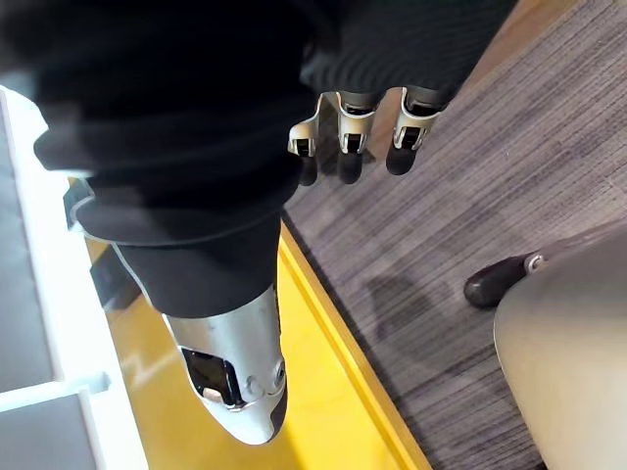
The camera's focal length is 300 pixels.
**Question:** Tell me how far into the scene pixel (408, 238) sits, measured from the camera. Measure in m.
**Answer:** approximately 0.593 m

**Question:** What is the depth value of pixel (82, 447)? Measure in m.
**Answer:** approximately 0.779 m

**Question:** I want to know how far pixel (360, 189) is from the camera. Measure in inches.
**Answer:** approximately 25.7 in

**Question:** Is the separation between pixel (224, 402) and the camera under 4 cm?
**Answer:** no

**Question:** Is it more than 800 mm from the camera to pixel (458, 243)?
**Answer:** no

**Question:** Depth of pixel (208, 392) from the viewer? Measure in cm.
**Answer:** approximately 8.7 cm

